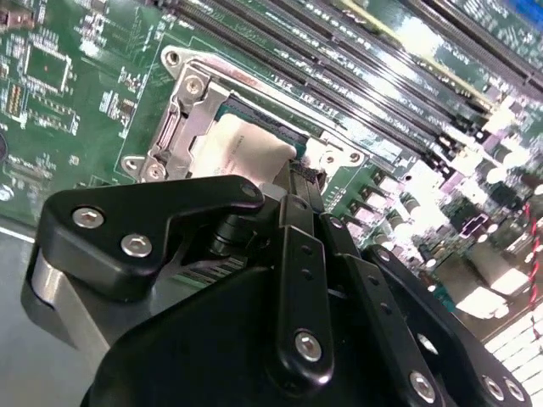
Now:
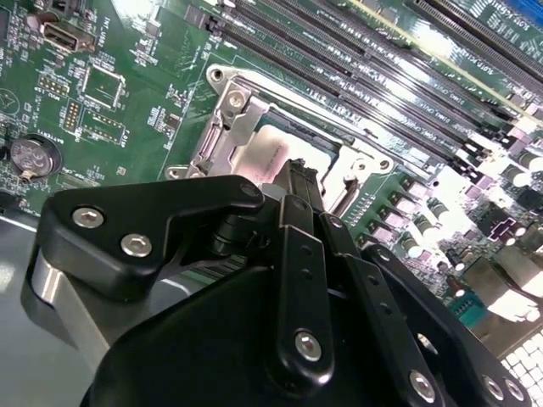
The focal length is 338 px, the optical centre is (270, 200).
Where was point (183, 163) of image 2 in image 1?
[140, 153]
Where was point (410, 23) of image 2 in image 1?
[382, 5]
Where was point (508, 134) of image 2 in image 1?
[482, 128]
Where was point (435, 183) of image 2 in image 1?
[408, 177]
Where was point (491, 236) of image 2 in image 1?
[463, 232]
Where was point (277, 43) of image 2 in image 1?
[237, 24]
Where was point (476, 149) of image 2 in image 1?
[449, 143]
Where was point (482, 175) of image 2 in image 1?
[454, 170]
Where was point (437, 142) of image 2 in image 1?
[410, 135]
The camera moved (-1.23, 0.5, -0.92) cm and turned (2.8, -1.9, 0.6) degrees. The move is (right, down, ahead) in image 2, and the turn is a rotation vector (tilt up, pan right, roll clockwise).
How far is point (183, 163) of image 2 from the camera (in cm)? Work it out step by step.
In image 1: (140, 153)
Lens distortion: small
Without the rotation = (140, 153) rotated by (-2.8, 1.9, -0.6) degrees = (153, 171)
Shift in x = 153 - 183 = -30 px
Pixels from centre = 153 - 270 = -117 px
Depth = (focal length * move right - pixels from centre * move ahead) / shift = (338 * (-1.23) - (-117) * (-0.92)) / (-30) = (-415.74 - 107.64) / (-30) = -523.38 / (-30) = 17.4 cm
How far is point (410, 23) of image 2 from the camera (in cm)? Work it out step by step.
In image 1: (382, 5)
Lens distortion: small
Without the rotation = (382, 5) rotated by (-2.8, 1.9, -0.6) degrees = (389, 23)
Shift in x = 389 - 410 = -21 px
Pixels from centre = 389 - 270 = 119 px
Depth = (focal length * move right - pixels from centre * move ahead) / shift = (338 * (-1.23) - 119 * (-0.92)) / (-21) = (-415.74 - (-109.48)) / (-21) = -306.26 / (-21) = 14.6 cm
